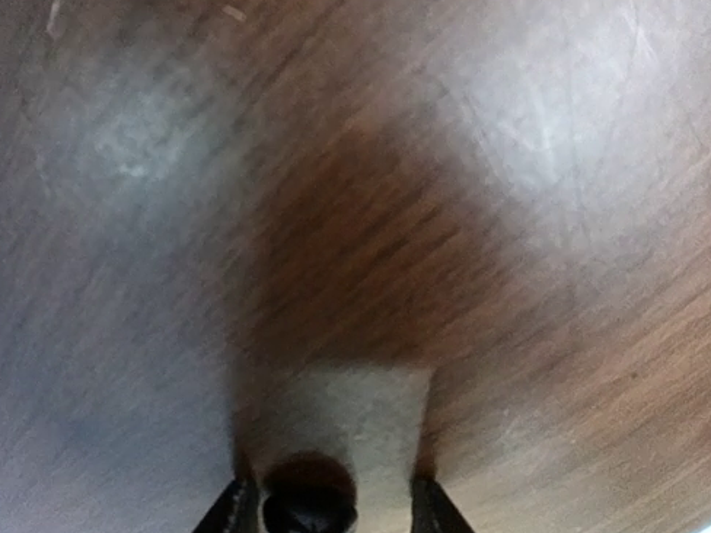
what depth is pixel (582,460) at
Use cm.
around 9.1 cm
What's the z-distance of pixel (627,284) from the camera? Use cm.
around 6.6 cm
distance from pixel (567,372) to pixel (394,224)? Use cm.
around 4.1 cm
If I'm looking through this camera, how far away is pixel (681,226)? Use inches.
around 2.4 in
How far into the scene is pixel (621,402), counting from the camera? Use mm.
around 81 mm
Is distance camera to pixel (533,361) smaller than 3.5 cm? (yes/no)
no
